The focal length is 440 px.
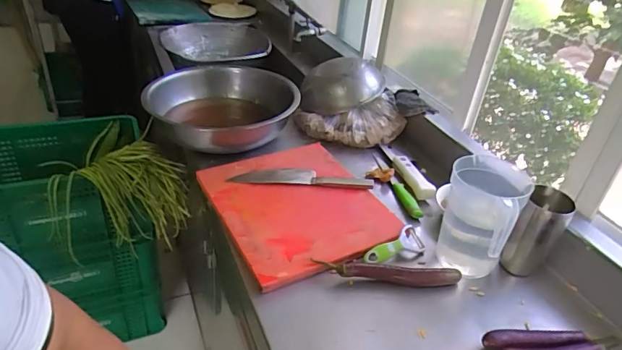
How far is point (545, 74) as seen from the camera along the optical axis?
1548mm

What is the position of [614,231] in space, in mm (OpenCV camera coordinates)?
(577, 107, 837)

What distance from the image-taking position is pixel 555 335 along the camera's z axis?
2.365ft

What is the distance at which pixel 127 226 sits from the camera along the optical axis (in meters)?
1.302

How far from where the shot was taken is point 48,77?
2.469 meters

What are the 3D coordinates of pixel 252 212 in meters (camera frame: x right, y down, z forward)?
(-0.129, 0.081, 0.959)

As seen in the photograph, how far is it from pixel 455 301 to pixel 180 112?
3.189 ft

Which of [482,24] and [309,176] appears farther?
[482,24]

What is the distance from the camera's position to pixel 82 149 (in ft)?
4.774

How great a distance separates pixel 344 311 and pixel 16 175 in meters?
1.190

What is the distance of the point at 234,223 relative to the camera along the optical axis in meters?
0.920

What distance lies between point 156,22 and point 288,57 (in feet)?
2.290

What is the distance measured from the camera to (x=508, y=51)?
4.774 feet

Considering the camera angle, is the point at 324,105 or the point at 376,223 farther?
the point at 324,105

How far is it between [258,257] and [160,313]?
3.394 feet

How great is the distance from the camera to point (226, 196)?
0.987 m

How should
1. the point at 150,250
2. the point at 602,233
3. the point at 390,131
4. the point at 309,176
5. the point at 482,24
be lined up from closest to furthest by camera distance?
the point at 602,233
the point at 309,176
the point at 390,131
the point at 482,24
the point at 150,250

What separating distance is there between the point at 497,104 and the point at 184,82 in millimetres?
1135

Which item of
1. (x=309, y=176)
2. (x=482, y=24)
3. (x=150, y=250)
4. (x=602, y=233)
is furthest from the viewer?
(x=150, y=250)

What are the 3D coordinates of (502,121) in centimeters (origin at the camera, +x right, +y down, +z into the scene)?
(74.5, -21.0, 171.3)

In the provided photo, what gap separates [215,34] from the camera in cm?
214.0

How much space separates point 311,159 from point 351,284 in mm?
391
